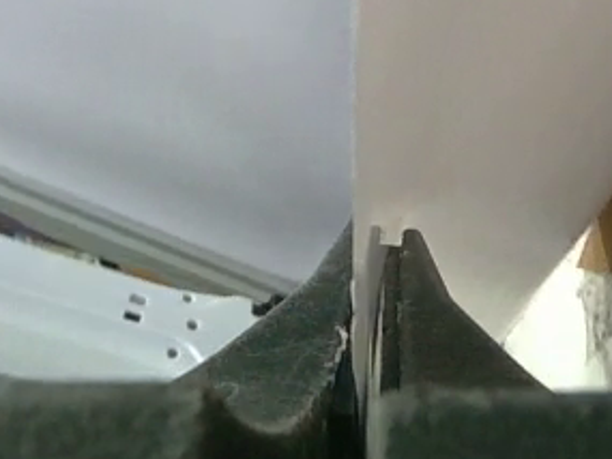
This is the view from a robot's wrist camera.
Okay, pixel column 168, row 157 versus pixel column 361, row 331: which one's closer to the camera?
pixel column 361, row 331
Okay, pixel column 209, row 434 versus pixel column 37, row 346: which one's closer to the camera?
pixel column 209, row 434
Okay, pixel column 95, row 61 versus pixel column 473, row 410: which one's closer to the camera?
pixel column 473, row 410
